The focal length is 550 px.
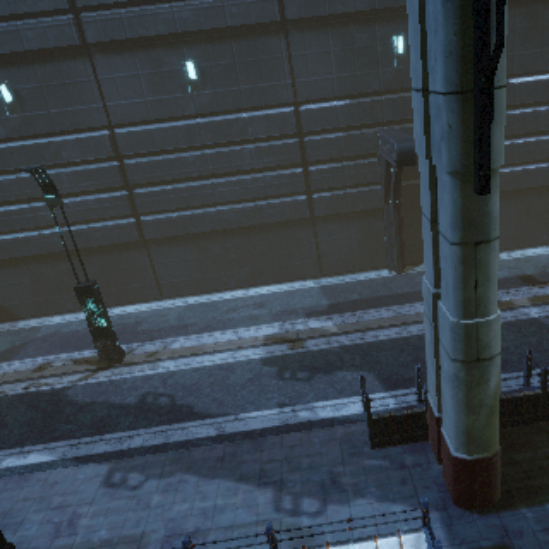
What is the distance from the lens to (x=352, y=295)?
1873 cm

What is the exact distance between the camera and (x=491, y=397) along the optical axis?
7.81 meters

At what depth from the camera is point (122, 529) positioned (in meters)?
10.00

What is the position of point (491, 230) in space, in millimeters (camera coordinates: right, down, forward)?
(2881, -560, 7064)

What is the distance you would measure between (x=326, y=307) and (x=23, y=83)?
455 inches

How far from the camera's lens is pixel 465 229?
23.1 feet

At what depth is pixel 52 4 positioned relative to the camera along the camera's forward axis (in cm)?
1841

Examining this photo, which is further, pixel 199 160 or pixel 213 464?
pixel 199 160

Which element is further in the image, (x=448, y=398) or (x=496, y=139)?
(x=448, y=398)

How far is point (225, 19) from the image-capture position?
59.9ft

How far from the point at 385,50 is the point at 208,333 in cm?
1064

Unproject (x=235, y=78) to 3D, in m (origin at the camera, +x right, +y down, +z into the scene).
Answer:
(-1.03, -6.04, 18.97)

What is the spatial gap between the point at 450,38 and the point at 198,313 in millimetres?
14532

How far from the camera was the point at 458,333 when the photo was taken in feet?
24.8

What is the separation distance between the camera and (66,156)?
19753 millimetres

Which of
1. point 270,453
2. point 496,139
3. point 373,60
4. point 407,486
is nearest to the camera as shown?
point 496,139

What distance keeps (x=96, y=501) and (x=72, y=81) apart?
13447 mm

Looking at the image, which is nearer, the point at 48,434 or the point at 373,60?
the point at 48,434

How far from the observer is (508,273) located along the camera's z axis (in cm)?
1828

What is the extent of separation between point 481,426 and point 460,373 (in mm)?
1024

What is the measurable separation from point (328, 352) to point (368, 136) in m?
8.03

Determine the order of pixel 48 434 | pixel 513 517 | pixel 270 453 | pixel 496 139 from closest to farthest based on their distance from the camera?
1. pixel 496 139
2. pixel 513 517
3. pixel 270 453
4. pixel 48 434

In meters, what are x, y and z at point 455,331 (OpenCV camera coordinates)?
(2.62, 0.84, 7.57)
